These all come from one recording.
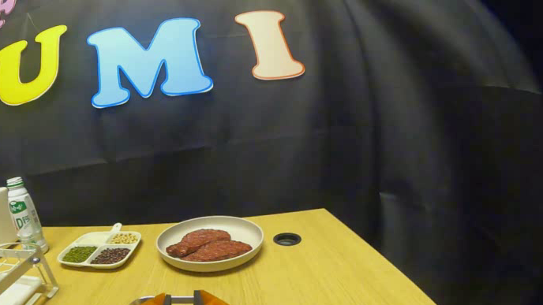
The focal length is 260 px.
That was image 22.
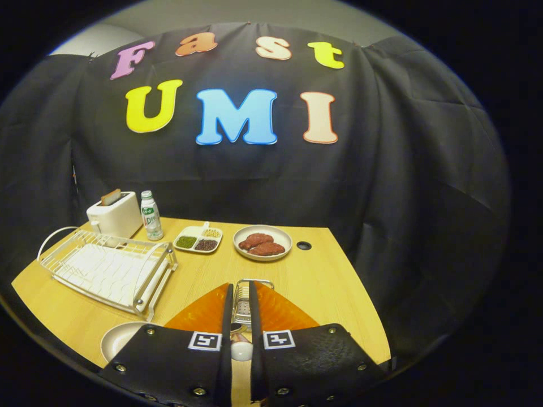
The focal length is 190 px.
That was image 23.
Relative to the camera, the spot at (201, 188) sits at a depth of 78.8 centimetres.
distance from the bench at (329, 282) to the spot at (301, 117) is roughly 74.4 centimetres
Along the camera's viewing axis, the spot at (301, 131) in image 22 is 76.4 centimetres out.
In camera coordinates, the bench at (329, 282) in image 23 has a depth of 44.9 centimetres.
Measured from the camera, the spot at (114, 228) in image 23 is 43.6 centimetres away.
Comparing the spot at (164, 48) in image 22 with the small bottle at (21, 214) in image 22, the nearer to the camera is the small bottle at (21, 214) in image 22.
